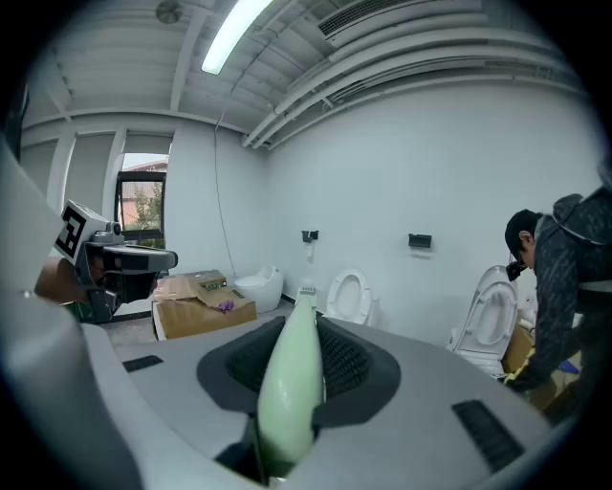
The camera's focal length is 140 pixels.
Query: Give me the range from the camera to the surface at (249, 261).
Result: 7.6 feet
Query: How far apart, point to point, are the surface at (253, 127) and the surface at (356, 317)?
Result: 9.6 feet
Query: Quick one: depth of the surface at (310, 274)?
Result: 6.0 feet
Query: does the surface at (244, 255) sit further than 3.2 feet away from the lens
Result: yes
Query: The surface at (253, 127): less than 3.8 feet from camera?
Result: no
Query: Not the pixel distance, the real one: how far is the surface at (308, 180) from the surface at (310, 274)?
Result: 4.0 feet
Query: what depth is the surface at (356, 317) at
Result: 3.3 feet
